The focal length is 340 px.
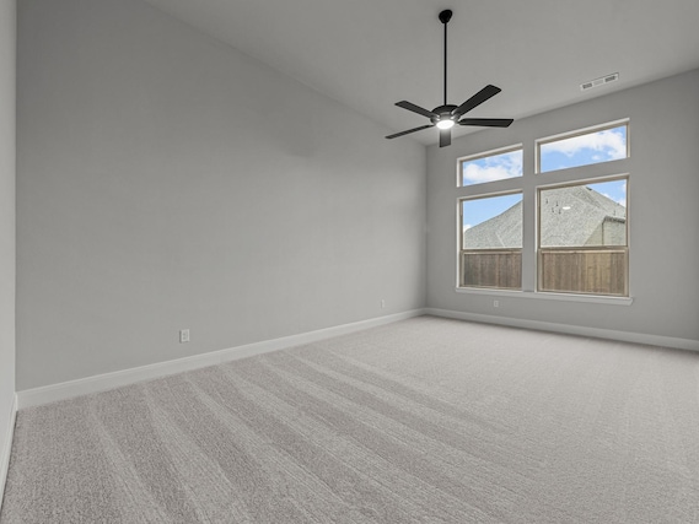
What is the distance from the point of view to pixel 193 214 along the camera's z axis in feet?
10.7

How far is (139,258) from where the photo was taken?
292cm

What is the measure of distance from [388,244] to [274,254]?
2305mm

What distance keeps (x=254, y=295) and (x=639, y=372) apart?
388 centimetres

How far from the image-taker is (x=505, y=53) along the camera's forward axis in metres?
3.71

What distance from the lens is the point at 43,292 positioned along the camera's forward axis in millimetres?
2453

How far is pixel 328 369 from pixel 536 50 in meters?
3.95

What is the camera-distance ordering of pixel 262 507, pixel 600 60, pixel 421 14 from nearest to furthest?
pixel 262 507 < pixel 421 14 < pixel 600 60

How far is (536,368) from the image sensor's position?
3.37 meters

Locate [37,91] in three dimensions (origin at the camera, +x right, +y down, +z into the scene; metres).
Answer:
(-2.32, -1.27, 2.43)

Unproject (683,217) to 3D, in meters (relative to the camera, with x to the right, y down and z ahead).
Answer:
(3.91, -0.52, 4.13)

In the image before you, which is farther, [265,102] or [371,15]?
[265,102]

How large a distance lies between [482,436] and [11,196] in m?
3.32

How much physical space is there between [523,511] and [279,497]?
1.06 meters

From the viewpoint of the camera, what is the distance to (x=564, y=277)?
16.7 ft

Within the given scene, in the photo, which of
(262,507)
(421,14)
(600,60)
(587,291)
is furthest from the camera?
(587,291)

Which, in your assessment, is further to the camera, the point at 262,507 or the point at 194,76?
the point at 194,76

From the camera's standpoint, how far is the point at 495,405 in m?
2.53

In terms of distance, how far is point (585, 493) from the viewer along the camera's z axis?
1.60 m

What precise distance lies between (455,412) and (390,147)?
448cm

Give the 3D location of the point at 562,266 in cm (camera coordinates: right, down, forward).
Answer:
(312, 7, 512)

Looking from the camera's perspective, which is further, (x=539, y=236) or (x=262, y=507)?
(x=539, y=236)

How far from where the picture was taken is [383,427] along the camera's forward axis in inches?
85.7
